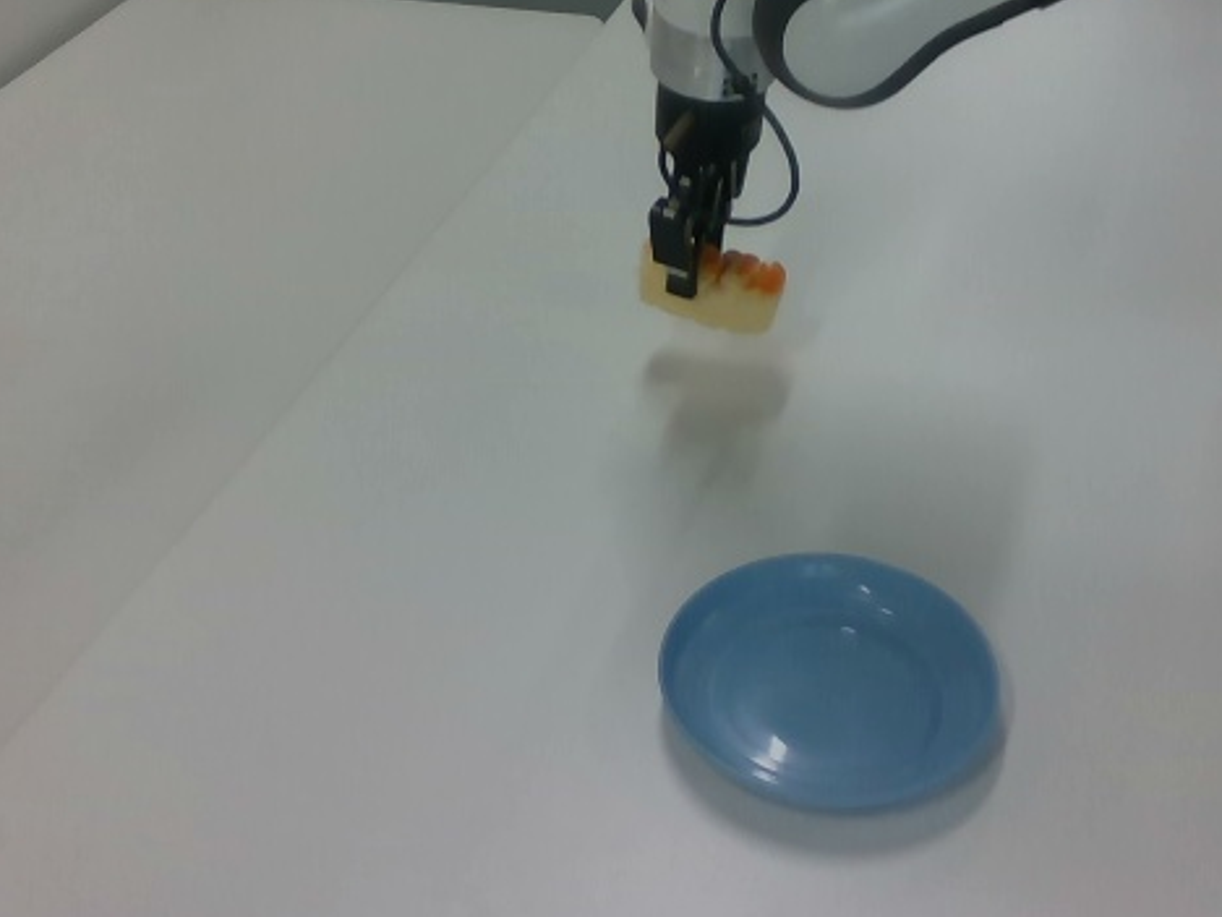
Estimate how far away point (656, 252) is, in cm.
112.4
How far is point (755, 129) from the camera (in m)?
1.083
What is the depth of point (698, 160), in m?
1.083
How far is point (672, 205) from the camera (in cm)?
108.8
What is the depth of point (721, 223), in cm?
118.7
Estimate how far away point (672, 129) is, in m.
1.078
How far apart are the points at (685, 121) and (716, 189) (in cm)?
6.5
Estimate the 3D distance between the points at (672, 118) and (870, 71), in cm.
19.9
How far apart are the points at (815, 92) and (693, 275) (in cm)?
25.7
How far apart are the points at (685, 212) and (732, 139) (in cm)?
5.8
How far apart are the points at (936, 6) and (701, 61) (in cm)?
18.7
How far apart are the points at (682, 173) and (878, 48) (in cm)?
22.9
